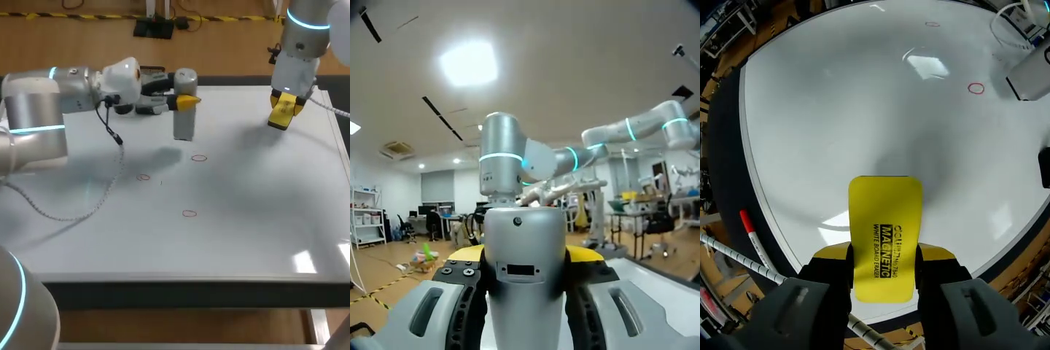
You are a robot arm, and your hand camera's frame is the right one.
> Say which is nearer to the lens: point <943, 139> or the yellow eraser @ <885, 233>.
The yellow eraser @ <885, 233>
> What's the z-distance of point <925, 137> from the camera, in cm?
16.8cm
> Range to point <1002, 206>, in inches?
6.5in
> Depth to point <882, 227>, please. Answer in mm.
90mm
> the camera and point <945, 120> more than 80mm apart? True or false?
True
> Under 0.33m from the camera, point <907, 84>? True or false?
True
